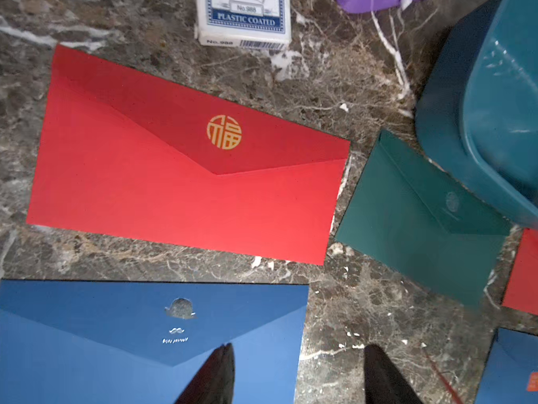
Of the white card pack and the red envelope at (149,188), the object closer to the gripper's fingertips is the red envelope.
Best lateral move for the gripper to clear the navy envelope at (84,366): right.
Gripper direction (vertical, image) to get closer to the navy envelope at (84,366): down.
